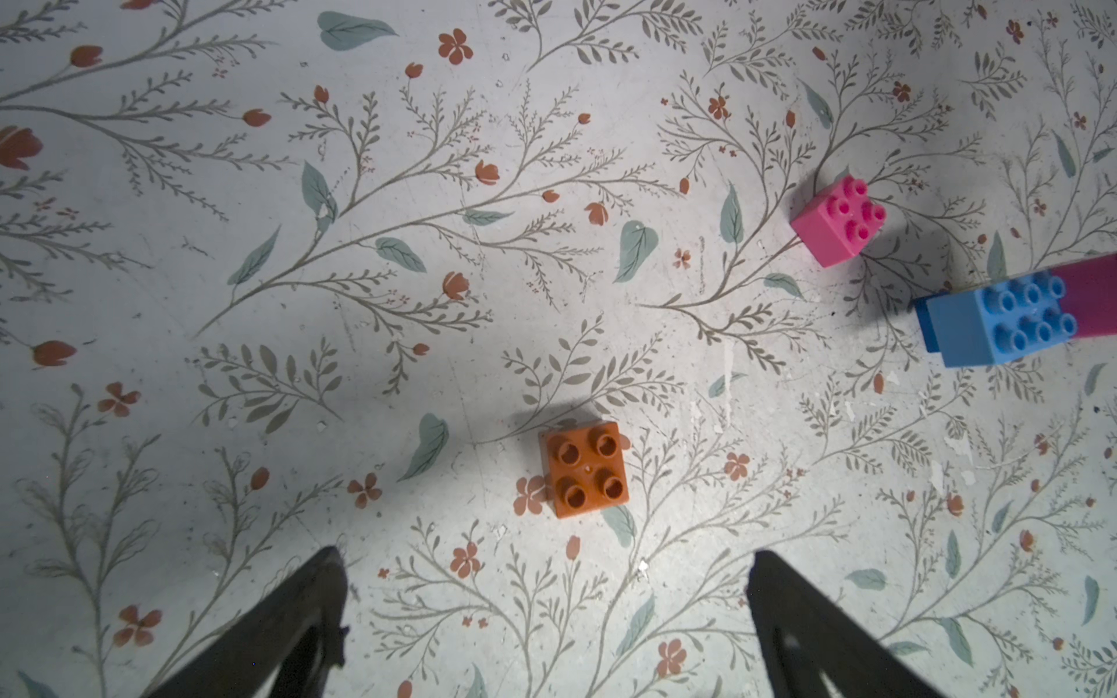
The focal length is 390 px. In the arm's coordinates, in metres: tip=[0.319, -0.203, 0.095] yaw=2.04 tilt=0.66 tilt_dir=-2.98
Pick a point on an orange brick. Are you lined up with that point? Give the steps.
Orange brick: pixel (584, 468)
Where the gripper would land, going straight down: (519, 502)
Offset right in the image ≈ 0.024 m
Offset up in the image ≈ 0.016 m
Image right, in the arm's axes = (cos(yaw), sin(yaw)) = (cos(2.04), sin(2.04)) = (-0.452, 0.892)
Image up, in the arm's axes = (-sin(yaw), cos(yaw)) = (-0.892, -0.452)
Move = offset right · image right + offset up · image up = 0.024 · (-0.452, 0.892) + 0.016 · (-0.892, -0.452) = (-0.025, 0.014) m
Goal = tip + move = (0.319, -0.203) + (-0.025, 0.014) = (0.294, -0.189) m
Length of the move = √((-0.025)² + 0.014²) = 0.029 m
Lined up (within 0.02 m)? 0.029 ≥ 0.02, so no
